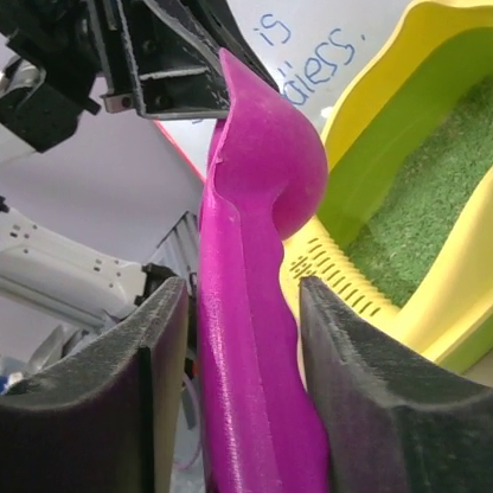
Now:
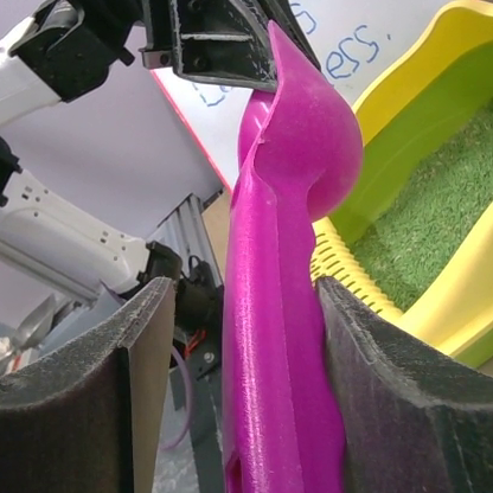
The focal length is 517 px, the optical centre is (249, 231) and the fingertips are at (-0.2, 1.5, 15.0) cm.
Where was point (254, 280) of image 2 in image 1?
[221, 296]
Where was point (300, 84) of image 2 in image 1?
[252, 101]
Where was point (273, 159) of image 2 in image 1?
[233, 176]
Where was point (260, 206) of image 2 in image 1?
[223, 224]
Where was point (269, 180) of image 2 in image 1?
[231, 197]
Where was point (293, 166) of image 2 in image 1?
[254, 181]
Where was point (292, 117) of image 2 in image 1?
[247, 134]
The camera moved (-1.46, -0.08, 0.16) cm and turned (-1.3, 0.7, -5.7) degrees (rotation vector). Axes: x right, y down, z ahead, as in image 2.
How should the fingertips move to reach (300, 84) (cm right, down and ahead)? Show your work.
Match in image 1: (252, 101)
Lens distortion: small
Without the rotation = (252, 101) rotated by (1.3, -0.7, 5.7) degrees = (259, 89)
Shift in x = 259 - 300 = -41 px
Pixels from centre = 259 - 249 = 10 px
Depth = (focal length * move right - pixels from centre * move ahead) / shift = (517 * (-1.46) - 10 * 0.16) / (-41) = (-754.82 - 1.6) / (-41) = -756.42 / (-41) = 18.4 cm
Right of the camera = (x - centre x) * depth / focal length = (300 - 249) * 18.4 / 517 = 1.8 cm
Down from the camera = (y - centre y) * depth / focal length = (84 - 231) * 18.4 / 517 = -5.2 cm
From the fingertips = (right, down, depth) - fingertips = (1.8, -5.2, 18.4) - (-0.2, 1.5, 15.0) = (2.0, -6.7, 3.4) cm
Between the fingers? no
